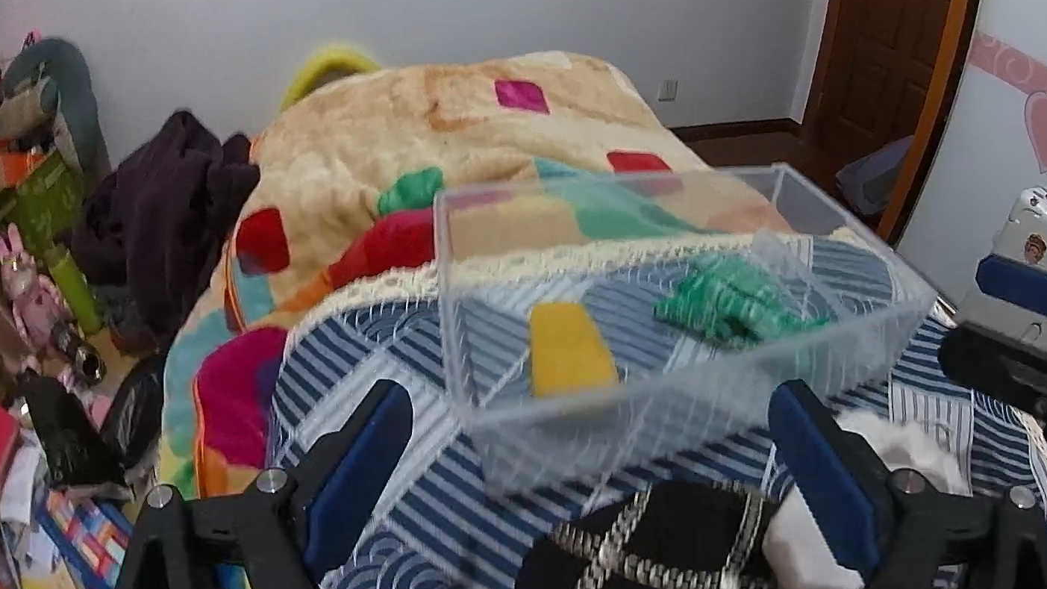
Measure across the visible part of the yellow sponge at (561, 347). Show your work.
Actual span ≈ 3.7 cm
Edges: (530, 351), (604, 342)
Span in the image = √((604 − 530)² + (351 − 342)²) = 75 px
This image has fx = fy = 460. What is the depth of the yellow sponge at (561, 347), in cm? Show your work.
Distance = focal length × actual span ÷ span in the image = 460 × 3.7 ÷ 75 = 22.7 cm
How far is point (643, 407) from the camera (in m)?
0.167
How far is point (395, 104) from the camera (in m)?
0.632
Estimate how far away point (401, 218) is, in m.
0.440
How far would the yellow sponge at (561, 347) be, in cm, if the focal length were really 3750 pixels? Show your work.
Distance = focal length × actual span ÷ span in the image = 3750 × 3.7 ÷ 75 = 185.0 cm
